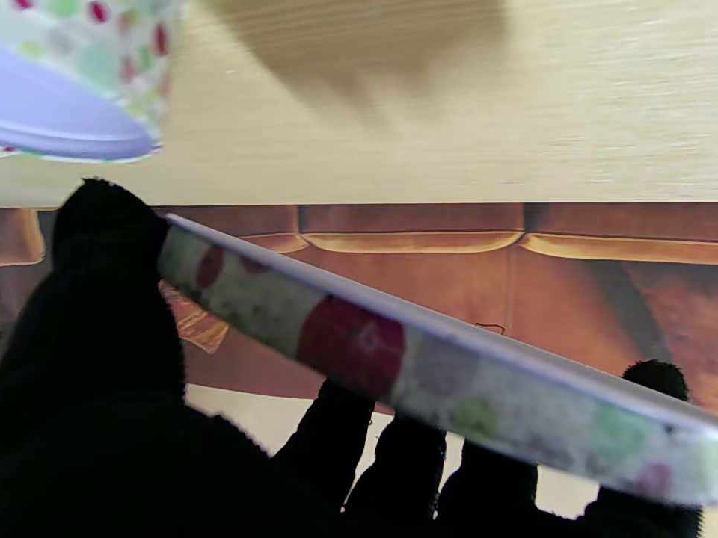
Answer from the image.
distance camera the surface at x=496, y=181
Answer:
42.8 cm
How far away does the surface at x=715, y=262 sit from the point where this was shot?
Answer:
51.9 cm
How much distance separates the camera from the surface at x=527, y=252?
Answer:
59.9 cm
